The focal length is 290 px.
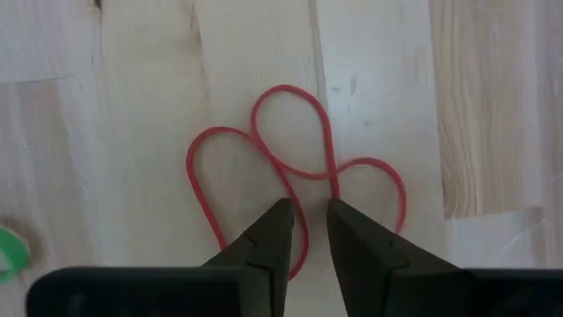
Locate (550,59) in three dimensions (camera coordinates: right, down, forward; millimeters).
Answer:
(109, -41, 116)

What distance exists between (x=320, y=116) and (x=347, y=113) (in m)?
0.011

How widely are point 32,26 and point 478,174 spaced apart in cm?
17.7

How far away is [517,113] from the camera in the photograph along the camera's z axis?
0.381ft

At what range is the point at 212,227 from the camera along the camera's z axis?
109mm

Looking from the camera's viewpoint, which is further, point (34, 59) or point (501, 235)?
point (501, 235)

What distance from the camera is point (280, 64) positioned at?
0.350 ft

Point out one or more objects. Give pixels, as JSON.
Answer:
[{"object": "twisted red rubber band", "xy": [327, 132]}]

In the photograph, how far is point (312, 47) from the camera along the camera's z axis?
0.352 ft

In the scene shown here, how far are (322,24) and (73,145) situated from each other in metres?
0.102

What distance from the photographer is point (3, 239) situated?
10.2 centimetres

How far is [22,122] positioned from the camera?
101 mm

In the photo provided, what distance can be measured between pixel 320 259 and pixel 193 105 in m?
0.077

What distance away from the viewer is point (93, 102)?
0.335ft

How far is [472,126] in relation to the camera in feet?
0.377

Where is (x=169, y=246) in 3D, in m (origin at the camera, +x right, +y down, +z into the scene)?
(-0.043, 0.033, 0.108)
